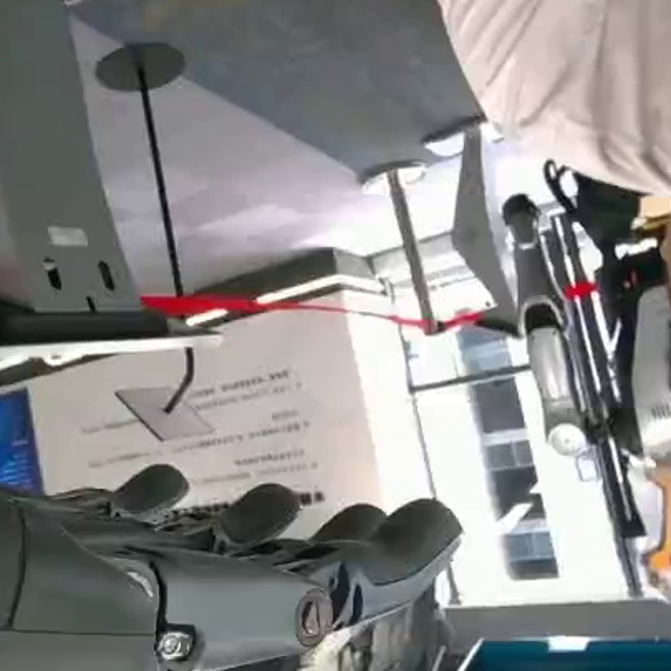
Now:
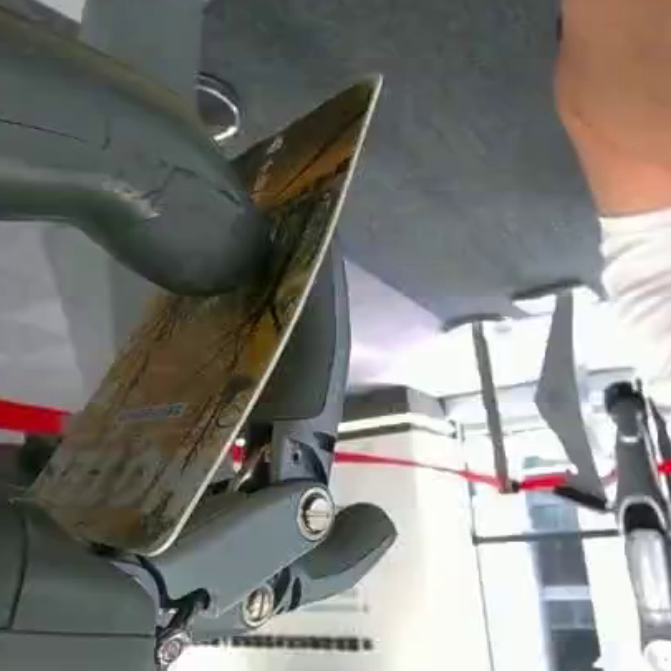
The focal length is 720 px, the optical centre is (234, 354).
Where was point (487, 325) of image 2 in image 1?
[403, 173]
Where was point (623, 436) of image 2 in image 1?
[520, 244]
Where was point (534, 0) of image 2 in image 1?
out of view
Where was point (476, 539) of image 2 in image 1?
[412, 388]
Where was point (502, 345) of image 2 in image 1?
[419, 194]
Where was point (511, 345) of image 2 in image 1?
[428, 194]
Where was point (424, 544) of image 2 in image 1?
[364, 398]
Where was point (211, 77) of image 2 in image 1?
out of view
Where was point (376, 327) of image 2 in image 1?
[294, 186]
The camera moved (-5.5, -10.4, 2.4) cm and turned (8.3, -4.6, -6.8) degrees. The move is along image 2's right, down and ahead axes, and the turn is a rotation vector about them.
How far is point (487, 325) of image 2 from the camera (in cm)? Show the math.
In image 1: (403, 173)
Lens distortion: small
Without the rotation = (403, 173) rotated by (-8.3, 4.6, 6.8) degrees = (475, 302)
Disparity in y = 302 - 325 = -23 px
Pixels from centre = 302 - 354 = -52 px
Depth = (focal length · move down - pixels from centre · move ahead) / disparity = (720 · (-10.4) - (-52) · 2.4) / (-23) = (-7488 - (-124.8)) / (-23) = -7363.2 / (-23) = 320.1 cm
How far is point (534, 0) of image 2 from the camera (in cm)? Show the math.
In image 1: out of view, so can't triangulate
Estimated depth ≈ 139.5 cm
